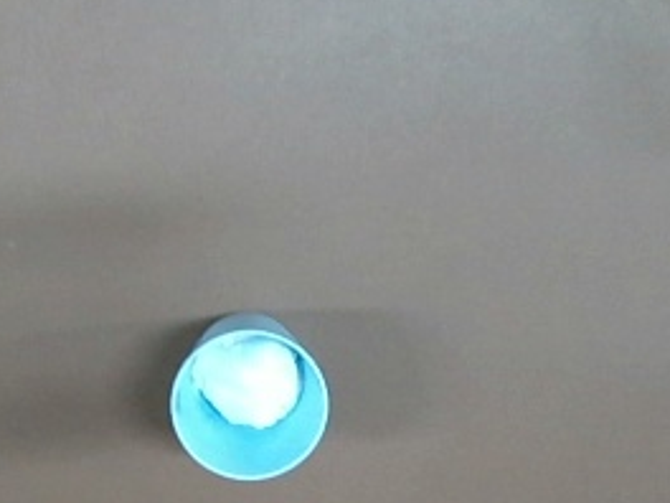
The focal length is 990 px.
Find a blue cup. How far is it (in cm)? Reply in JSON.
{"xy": [229, 448], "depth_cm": 53.2}
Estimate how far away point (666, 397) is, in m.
0.566
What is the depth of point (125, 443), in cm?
57.3
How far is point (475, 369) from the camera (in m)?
0.561
